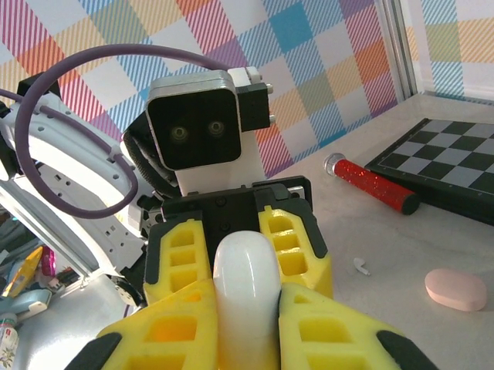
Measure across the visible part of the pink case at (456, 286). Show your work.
Actual size ≈ 4.4 cm
Edges: (452, 308), (460, 271)
Size in pixels = √((460 − 452)² + (308 − 271)²) = 38 px
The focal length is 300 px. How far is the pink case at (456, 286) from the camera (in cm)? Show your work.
Distance = focal length × actual size ÷ size in pixels = 300 × 4.4 ÷ 38 = 34.7 cm
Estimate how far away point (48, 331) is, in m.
0.698
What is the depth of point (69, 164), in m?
0.308
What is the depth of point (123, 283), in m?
0.484
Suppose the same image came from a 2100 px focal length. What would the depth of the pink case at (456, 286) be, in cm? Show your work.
Distance = focal length × actual size ÷ size in pixels = 2100 × 4.4 ÷ 38 = 243.2 cm
